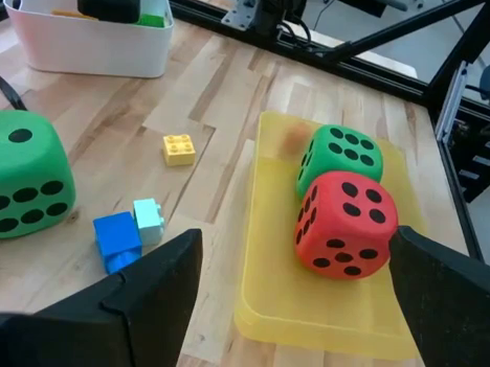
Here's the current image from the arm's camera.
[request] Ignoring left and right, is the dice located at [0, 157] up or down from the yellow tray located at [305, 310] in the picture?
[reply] up
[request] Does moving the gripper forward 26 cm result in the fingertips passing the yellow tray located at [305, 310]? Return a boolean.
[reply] true
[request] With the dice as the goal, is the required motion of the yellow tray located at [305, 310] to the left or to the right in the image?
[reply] left
